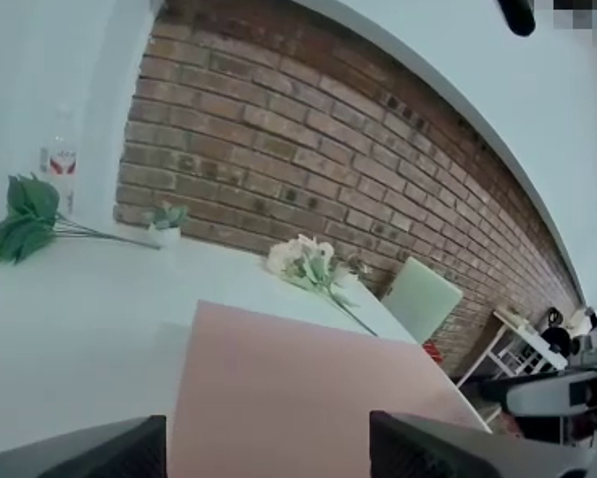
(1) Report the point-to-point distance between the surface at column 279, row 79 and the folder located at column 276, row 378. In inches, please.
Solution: Around 30.2 inches, point to point.
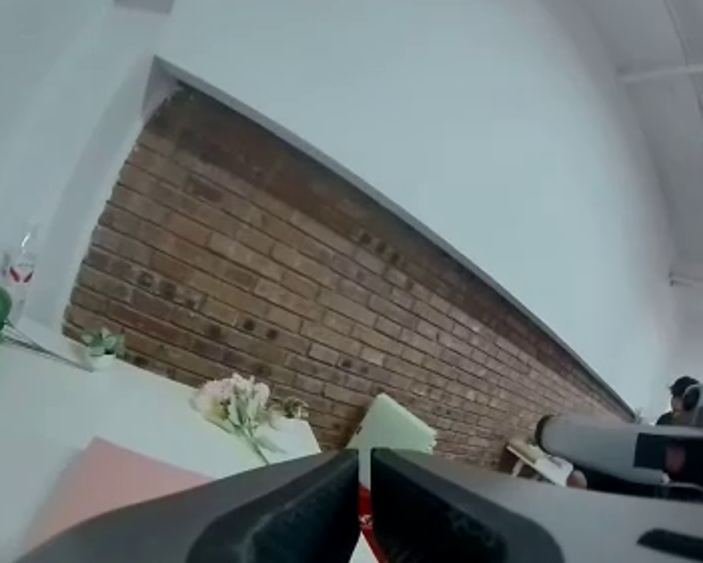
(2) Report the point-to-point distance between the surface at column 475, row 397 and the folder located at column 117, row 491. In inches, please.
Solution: Around 57.4 inches, point to point.
